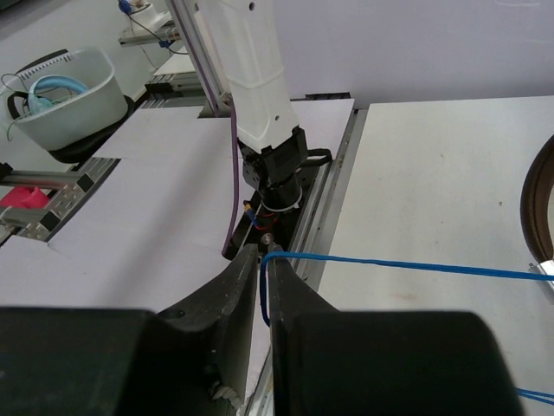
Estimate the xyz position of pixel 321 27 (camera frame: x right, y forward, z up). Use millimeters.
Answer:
(81, 619, 341)

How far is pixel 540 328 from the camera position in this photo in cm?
33.5

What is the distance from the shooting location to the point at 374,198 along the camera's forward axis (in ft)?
1.660

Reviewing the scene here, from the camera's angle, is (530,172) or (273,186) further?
(273,186)

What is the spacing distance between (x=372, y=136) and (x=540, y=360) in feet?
1.325

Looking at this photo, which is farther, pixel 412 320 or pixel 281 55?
pixel 281 55

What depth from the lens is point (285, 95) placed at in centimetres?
37.9

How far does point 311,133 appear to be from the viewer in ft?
2.139

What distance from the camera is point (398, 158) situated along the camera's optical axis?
549 mm

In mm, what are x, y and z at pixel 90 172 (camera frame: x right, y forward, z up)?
(-434, 782, 95)

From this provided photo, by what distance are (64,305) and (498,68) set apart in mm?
812

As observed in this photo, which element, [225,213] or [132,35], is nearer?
[225,213]

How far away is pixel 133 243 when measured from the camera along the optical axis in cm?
57.7

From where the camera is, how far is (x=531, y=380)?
309 millimetres

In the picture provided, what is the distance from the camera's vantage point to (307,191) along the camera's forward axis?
0.546 meters

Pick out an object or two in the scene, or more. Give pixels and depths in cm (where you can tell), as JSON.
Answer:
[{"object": "blue cable", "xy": [407, 266]}, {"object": "headband", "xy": [537, 209], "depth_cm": 22.3}]

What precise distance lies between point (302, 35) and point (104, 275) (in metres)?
0.556

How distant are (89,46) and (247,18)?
3.937ft
